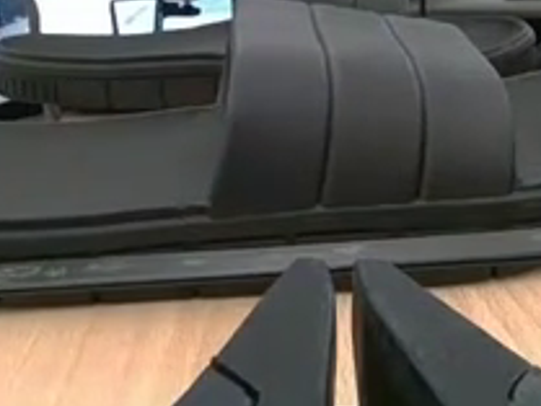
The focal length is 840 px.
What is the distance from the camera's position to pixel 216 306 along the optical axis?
190 millimetres

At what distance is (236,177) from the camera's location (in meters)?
0.179

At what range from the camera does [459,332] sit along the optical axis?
0.083 metres

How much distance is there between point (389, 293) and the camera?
9.4cm

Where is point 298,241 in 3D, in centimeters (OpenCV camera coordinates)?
(0.6, 0.8, 18.4)

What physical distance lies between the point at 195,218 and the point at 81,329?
36 mm

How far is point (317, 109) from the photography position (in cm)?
17.9

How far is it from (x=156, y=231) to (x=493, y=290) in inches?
2.94

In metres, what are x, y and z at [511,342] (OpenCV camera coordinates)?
(0.048, 0.028, 0.171)

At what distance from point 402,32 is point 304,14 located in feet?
0.084

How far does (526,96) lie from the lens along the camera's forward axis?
249 mm

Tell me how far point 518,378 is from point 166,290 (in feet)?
0.440

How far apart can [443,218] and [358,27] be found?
0.182ft

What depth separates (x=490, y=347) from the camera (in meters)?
0.079

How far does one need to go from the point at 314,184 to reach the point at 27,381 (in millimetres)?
72

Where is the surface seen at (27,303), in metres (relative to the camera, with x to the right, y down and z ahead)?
(-0.058, 0.024, 0.200)

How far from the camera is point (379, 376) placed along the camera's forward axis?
90 mm

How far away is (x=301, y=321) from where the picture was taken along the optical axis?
8.5cm
